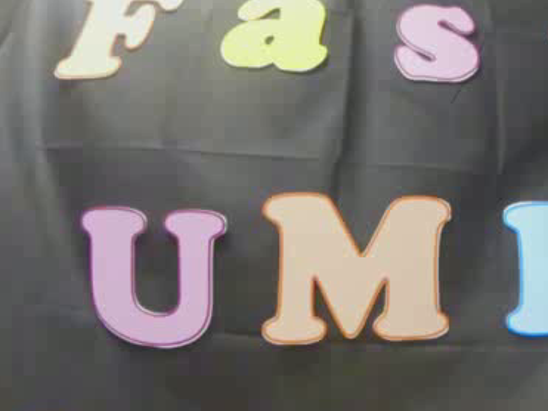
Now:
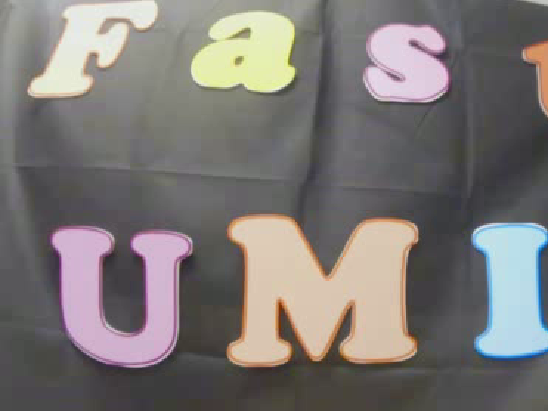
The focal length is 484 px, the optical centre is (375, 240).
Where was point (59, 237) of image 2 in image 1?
[90, 218]
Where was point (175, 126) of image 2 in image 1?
[206, 105]
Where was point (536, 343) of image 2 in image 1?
out of view
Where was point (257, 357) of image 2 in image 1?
[292, 335]
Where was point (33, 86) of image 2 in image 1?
[59, 68]
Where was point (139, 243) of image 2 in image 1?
[172, 222]
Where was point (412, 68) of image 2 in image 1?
[442, 48]
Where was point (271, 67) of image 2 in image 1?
[301, 46]
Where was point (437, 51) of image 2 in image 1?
[467, 31]
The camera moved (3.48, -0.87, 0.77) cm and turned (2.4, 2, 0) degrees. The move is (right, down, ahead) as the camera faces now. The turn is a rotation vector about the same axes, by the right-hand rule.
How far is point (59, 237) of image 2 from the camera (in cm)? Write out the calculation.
In image 1: (90, 218)
Lens distortion: too large to triangulate
Depth ≈ 86.9 cm
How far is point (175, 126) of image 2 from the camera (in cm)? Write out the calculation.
In image 1: (206, 105)
Lens distortion: too large to triangulate
Depth ≈ 96.1 cm
